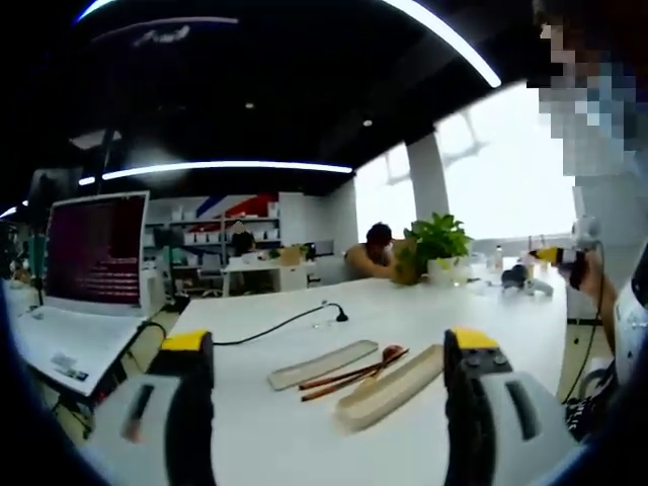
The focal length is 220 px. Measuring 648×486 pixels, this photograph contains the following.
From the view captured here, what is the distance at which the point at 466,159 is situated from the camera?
2.223 metres

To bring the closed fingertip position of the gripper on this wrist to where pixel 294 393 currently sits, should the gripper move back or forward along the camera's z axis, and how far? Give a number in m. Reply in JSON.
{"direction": "forward", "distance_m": 0.146}

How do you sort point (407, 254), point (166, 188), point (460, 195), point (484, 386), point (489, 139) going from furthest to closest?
1. point (166, 188)
2. point (460, 195)
3. point (489, 139)
4. point (407, 254)
5. point (484, 386)

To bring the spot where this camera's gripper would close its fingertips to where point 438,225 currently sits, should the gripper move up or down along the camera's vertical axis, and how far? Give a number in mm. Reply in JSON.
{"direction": "up", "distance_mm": 134}

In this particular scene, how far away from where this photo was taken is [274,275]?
3.061m

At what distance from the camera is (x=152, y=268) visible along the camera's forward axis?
2.764m

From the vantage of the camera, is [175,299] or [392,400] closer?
[392,400]

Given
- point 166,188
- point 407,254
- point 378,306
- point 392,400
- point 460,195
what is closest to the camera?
point 392,400

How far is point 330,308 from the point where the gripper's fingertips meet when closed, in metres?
0.671

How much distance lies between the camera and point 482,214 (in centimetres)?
211.6

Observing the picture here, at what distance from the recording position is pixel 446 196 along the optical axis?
2.565 m

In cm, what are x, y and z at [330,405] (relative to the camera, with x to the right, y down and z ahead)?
(0.0, 23.6, 23.9)

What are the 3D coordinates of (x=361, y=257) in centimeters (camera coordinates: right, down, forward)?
(23.9, 12.6, 161.0)

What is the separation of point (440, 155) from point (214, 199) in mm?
4843

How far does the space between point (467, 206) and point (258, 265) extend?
115.74 inches

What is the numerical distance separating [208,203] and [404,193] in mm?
4342

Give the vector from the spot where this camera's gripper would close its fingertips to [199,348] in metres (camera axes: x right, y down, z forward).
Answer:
(-0.060, 0.001, -0.046)

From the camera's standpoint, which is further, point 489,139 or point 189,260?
point 189,260

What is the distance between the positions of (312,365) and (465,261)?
97.6cm

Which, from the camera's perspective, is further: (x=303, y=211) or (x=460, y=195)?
(x=303, y=211)

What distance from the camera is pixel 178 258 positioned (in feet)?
9.615

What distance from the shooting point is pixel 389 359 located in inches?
13.70

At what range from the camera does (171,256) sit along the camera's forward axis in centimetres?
280.6

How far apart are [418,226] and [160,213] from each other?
521.4 centimetres

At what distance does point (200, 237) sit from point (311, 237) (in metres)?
2.726

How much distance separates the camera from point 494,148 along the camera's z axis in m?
1.815

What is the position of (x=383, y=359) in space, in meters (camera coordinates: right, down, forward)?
(0.102, 0.229, 0.356)
